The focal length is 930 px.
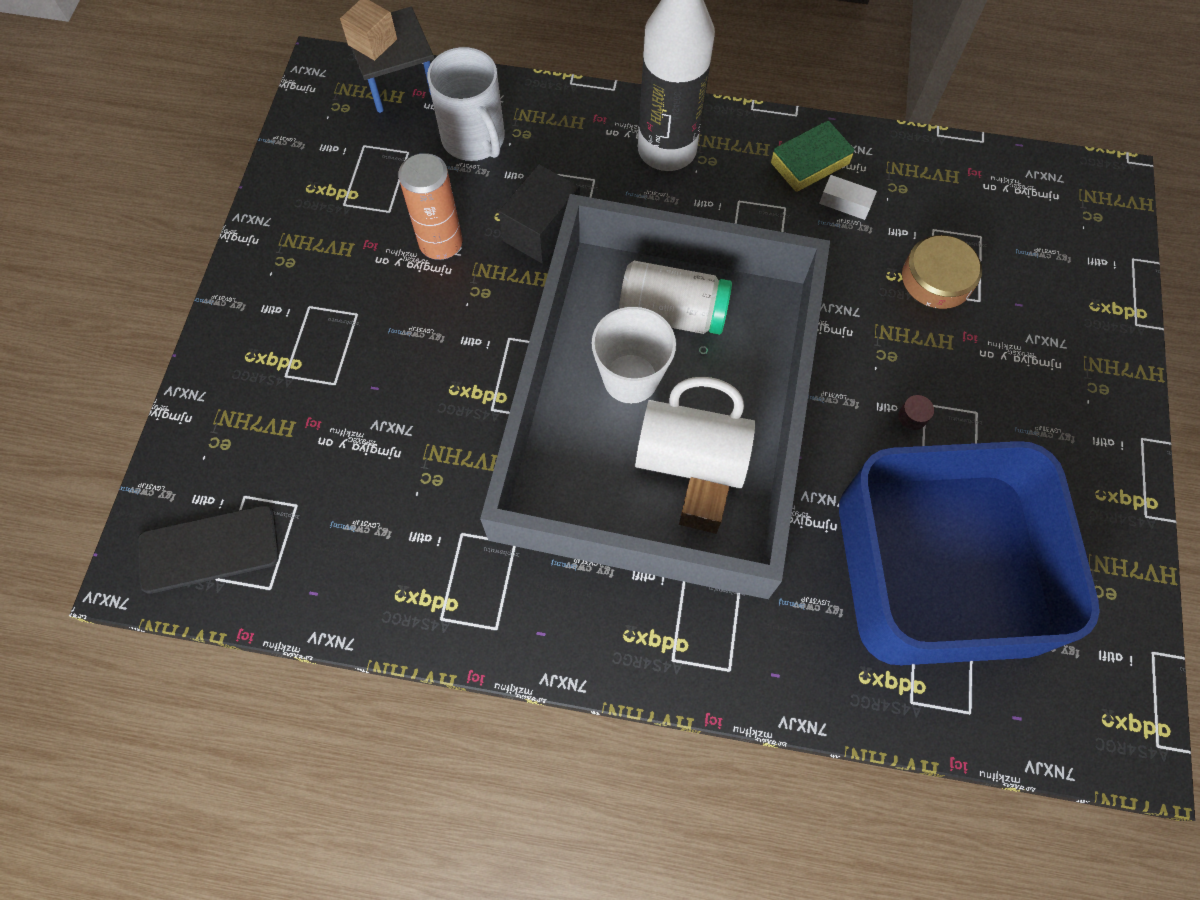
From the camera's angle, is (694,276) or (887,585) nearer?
(887,585)

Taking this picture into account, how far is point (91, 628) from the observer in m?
1.685

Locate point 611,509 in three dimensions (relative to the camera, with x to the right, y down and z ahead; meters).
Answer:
(0.012, 0.064, 0.996)

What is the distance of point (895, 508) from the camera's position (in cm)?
99.8

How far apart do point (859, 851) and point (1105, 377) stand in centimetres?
91.2

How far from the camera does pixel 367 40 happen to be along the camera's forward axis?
1.116 meters

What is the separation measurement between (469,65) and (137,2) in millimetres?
1618

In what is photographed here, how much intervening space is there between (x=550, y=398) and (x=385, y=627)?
12.04 inches

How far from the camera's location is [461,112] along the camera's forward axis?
1.095 metres

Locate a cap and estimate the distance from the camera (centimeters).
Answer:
(916,412), 101.9 centimeters

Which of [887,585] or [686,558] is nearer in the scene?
[686,558]

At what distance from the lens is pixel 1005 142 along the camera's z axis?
3.906 feet

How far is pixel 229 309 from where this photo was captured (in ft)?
3.575

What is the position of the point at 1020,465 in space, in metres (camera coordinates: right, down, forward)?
(0.439, 0.016, 0.969)

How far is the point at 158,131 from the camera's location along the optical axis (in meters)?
2.115

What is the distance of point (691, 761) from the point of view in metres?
1.605

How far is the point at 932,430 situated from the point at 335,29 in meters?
1.855

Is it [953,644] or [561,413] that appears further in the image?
[561,413]
